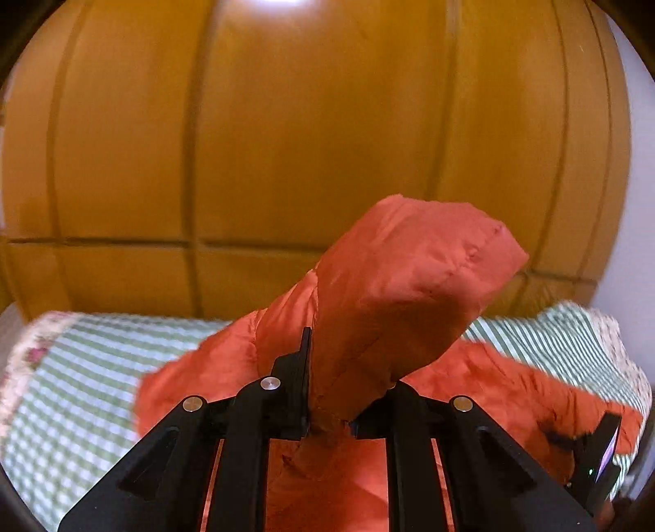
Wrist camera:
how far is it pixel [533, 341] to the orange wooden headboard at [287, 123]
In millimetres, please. Approx. 667 millimetres.
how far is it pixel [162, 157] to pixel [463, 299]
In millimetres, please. Approx. 420 millimetres.
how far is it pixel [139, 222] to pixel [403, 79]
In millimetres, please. Approx. 487 millimetres.
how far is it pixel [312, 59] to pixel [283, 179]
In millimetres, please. Approx. 193 millimetres.
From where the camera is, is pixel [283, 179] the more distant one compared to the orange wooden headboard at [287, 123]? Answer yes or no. Yes.
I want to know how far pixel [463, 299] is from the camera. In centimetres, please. Approx. 5.3 centimetres.
